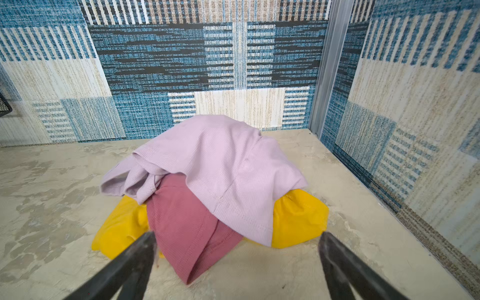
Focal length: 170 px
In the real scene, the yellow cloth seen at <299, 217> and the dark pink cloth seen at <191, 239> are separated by 5 inches, point to point.
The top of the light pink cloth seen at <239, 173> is 5 inches above the work surface.
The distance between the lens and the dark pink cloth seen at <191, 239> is 8 inches.
